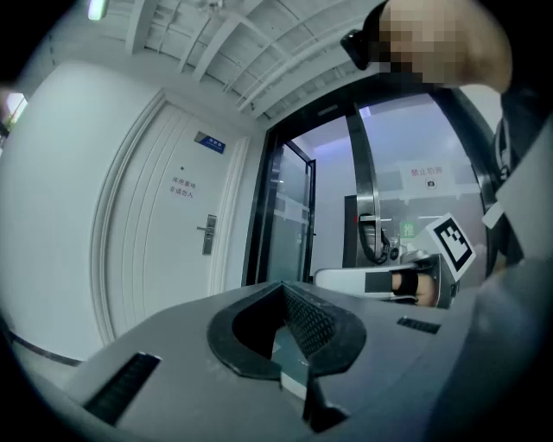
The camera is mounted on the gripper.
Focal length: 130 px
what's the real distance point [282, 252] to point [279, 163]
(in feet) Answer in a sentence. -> They're about 3.3 ft apart.
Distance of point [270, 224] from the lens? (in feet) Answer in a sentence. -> It's roughly 4.1 ft from the lens.
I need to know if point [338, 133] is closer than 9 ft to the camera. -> nope
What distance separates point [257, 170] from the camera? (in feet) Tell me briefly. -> 4.6 ft, roughly.
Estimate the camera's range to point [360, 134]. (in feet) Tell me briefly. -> Around 2.6 ft.
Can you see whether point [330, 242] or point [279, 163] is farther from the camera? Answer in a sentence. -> Point [330, 242] is more distant.
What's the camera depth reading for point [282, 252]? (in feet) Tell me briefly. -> Depth: 4.6 ft.
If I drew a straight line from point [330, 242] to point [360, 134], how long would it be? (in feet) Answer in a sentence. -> They're about 10.7 ft apart.
